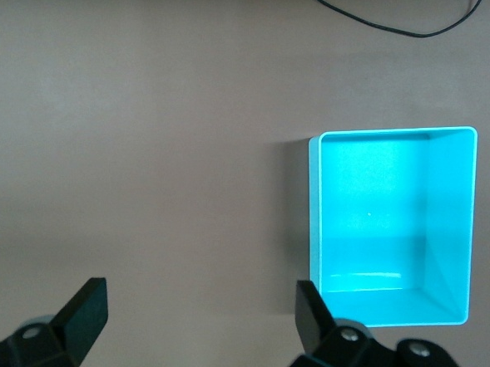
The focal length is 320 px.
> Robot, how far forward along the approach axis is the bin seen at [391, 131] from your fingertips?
Roughly 338 millimeters
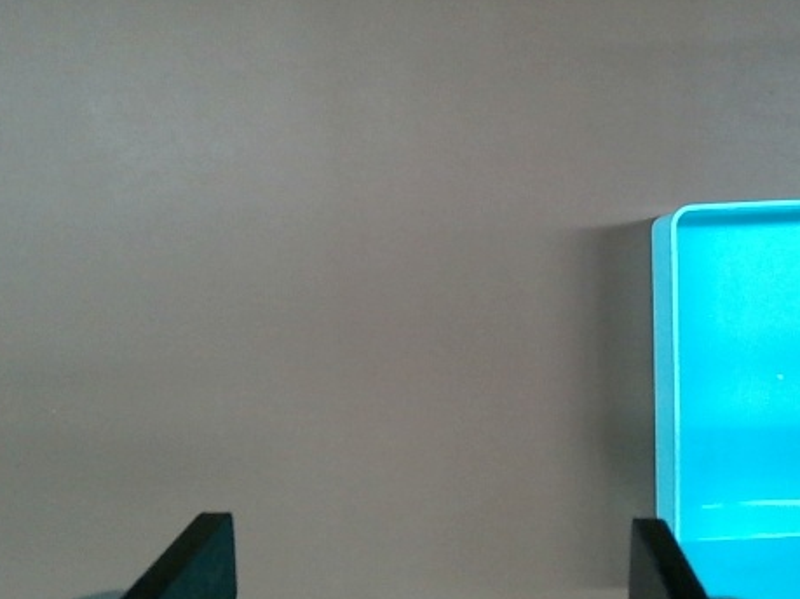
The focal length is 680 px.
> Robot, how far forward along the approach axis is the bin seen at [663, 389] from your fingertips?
Roughly 400 millimeters
